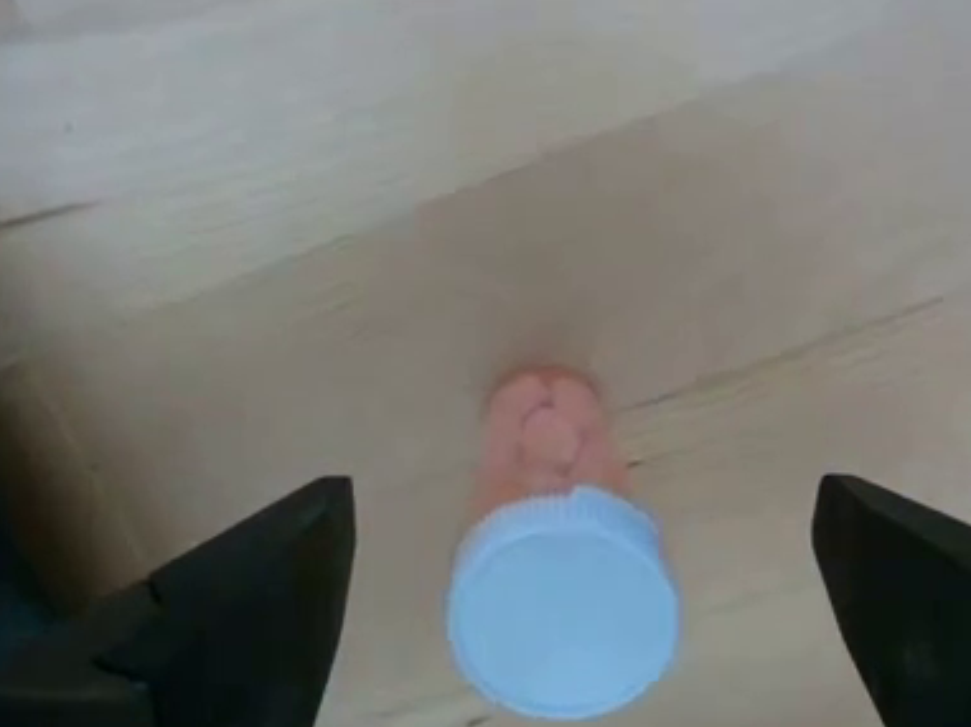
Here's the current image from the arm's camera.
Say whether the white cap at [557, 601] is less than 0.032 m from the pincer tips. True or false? True
